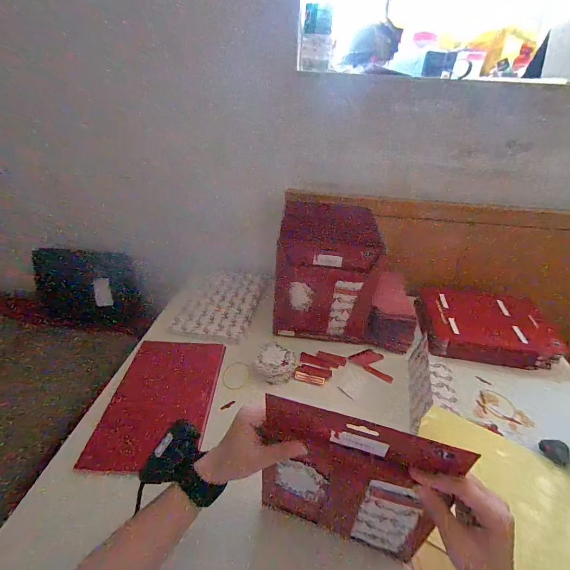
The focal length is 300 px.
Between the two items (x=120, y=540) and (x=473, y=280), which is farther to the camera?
(x=473, y=280)

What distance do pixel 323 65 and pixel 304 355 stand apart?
2.130 feet

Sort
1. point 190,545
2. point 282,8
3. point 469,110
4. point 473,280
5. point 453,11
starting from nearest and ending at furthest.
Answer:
1. point 190,545
2. point 282,8
3. point 469,110
4. point 473,280
5. point 453,11

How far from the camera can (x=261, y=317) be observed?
73.0 centimetres

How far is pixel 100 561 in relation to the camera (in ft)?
1.025

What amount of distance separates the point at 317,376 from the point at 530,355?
1.605 ft

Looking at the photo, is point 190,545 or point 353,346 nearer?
point 190,545

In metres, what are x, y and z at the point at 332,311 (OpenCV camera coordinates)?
(0.105, 0.058, 0.668)

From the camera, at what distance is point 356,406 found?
0.557 m

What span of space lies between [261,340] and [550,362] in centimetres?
63.3

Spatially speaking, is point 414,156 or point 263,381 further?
point 414,156

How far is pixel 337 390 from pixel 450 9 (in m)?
1.082

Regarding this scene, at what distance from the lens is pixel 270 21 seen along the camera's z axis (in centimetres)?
57.9

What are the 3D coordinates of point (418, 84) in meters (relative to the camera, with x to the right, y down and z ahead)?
(0.279, -0.418, 0.630)

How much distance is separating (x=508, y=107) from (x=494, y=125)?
0.125 feet

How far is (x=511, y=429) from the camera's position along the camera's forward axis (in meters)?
0.529

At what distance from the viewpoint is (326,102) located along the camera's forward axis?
677 millimetres

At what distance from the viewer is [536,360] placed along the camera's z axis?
26.37 inches

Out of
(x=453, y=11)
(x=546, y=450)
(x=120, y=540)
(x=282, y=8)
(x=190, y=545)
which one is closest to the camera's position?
(x=120, y=540)

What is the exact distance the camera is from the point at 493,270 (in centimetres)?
72.0

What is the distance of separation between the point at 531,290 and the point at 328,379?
1.724 ft

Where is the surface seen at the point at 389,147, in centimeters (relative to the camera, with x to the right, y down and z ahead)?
(24.5, -32.2, 71.0)

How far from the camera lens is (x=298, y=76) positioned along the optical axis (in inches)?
25.07
